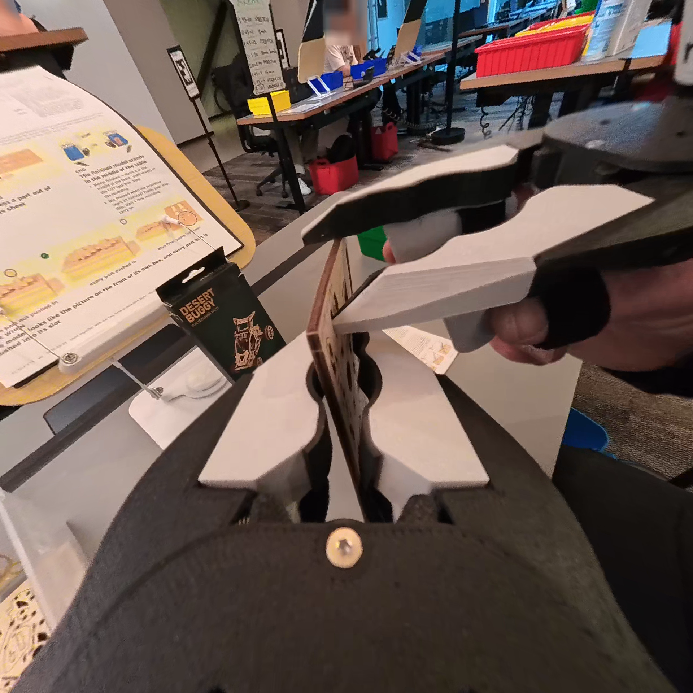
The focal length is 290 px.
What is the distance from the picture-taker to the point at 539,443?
329 millimetres

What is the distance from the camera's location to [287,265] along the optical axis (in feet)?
2.32

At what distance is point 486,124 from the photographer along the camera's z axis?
3.54m

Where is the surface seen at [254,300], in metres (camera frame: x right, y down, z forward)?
(-0.125, -0.062, 0.393)

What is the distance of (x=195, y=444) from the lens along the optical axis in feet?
0.23

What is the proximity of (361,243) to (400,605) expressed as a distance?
65.8cm

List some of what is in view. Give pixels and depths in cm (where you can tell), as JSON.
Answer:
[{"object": "thin wooden parts sheet", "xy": [332, 296]}, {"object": "black kit box", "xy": [221, 319], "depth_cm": 36.5}, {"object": "grey table", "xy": [498, 397], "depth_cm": 37.6}, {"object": "folded booklet", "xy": [423, 346], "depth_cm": 45.3}, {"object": "stand", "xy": [94, 225], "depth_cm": 34.3}]

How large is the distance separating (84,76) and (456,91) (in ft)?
16.69

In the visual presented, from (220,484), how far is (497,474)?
0.06 meters

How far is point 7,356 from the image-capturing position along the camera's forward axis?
0.930ft

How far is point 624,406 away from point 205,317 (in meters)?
1.40

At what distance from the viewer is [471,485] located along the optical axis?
63 millimetres

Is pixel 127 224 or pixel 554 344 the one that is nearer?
pixel 554 344

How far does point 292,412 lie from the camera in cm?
8.0

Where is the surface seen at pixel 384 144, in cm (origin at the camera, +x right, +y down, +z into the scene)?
(41.1, -219.8, 316.4)

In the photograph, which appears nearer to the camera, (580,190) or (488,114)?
(580,190)

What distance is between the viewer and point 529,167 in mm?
136

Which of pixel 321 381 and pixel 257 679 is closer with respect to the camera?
pixel 257 679
